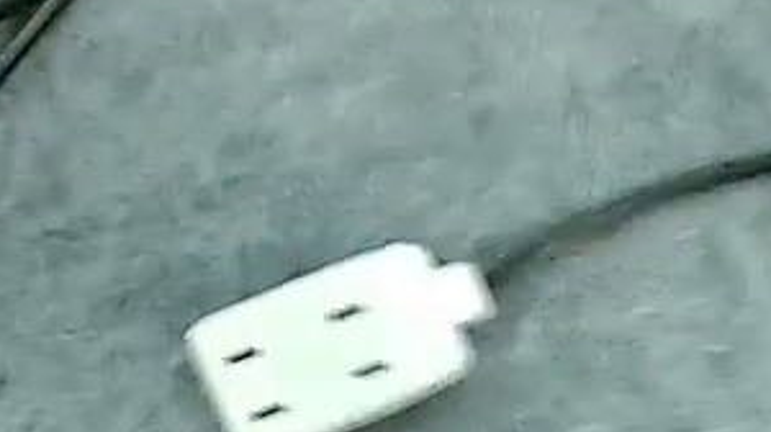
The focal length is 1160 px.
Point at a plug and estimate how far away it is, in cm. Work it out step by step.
Pixel: (355, 340)
Endpoints: (211, 401), (487, 287)
Size in pixels = √((487 - 211)² + (401 - 287)²) = 299 px
Real size ≈ 5.8 cm
Depth = focal length · real size / size in pixels = 1160 · 5.8 / 299 = 22.5 cm
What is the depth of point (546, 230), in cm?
23.7
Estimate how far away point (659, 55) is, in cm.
23.4
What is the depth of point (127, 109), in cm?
24.2
